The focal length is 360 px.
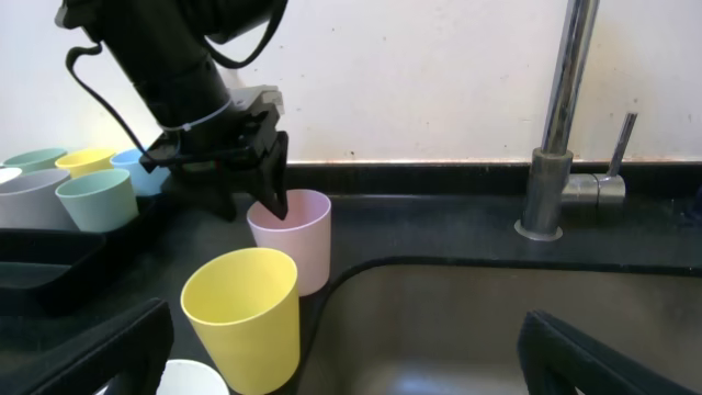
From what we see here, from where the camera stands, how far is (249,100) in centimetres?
30.0

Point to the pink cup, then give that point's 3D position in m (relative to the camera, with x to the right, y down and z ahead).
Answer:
(296,244), at (-0.044, 0.036, 0.300)

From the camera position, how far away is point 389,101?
44.6cm

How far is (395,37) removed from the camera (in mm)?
411

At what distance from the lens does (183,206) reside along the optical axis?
1.674 feet

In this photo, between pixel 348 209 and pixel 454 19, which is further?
pixel 348 209

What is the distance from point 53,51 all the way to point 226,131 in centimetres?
42.2

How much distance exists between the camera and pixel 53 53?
1.614 feet

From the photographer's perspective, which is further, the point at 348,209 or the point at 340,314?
the point at 348,209

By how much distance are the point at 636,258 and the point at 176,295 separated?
1.486 ft

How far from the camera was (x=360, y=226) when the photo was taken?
1.415 feet

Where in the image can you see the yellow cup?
(244, 313)

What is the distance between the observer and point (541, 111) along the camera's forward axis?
1.385 feet

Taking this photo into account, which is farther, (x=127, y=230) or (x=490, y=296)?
(x=127, y=230)

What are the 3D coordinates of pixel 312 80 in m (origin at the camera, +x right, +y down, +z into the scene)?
(-0.046, -0.151, 0.450)

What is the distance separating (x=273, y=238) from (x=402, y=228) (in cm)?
17.5

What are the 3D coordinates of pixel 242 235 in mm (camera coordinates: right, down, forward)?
(-130, 42, 439)

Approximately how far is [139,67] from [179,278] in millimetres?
235

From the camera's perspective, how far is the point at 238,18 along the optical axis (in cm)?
24.8
